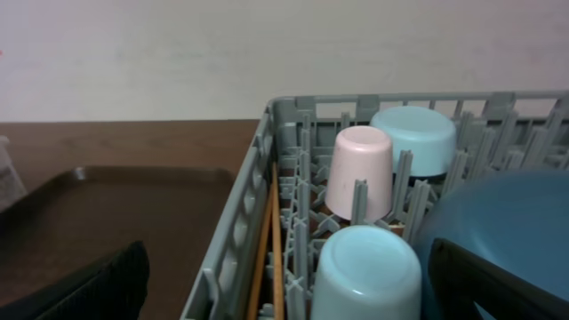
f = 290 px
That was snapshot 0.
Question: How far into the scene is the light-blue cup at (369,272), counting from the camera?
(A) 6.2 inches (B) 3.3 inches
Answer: A

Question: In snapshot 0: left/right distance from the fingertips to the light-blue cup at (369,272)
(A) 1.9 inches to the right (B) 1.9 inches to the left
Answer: A

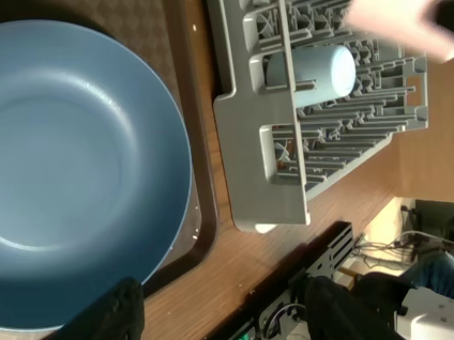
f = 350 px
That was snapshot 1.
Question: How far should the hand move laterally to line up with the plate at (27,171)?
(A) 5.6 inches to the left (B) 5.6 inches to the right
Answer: A

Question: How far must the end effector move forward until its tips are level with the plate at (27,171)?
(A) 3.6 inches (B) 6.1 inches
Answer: B

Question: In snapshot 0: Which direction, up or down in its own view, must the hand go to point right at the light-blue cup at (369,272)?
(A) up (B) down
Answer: B

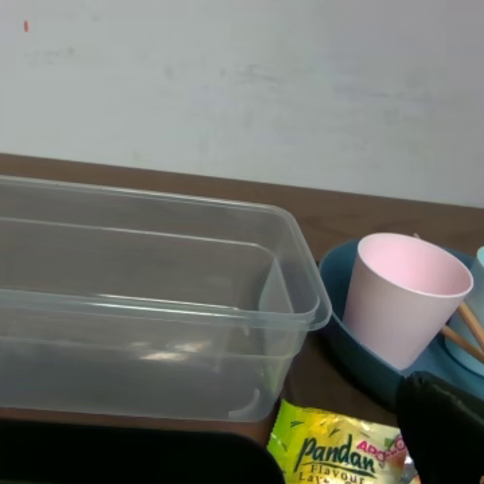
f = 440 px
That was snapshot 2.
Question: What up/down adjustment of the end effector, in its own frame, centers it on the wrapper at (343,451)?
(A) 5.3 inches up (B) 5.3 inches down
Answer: B

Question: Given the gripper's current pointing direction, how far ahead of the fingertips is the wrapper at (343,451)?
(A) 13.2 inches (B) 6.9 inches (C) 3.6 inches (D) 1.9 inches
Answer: C

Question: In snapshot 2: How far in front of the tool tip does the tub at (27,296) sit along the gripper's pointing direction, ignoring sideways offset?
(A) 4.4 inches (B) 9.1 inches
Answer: A

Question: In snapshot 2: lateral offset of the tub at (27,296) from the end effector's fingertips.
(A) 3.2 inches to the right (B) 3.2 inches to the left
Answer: B

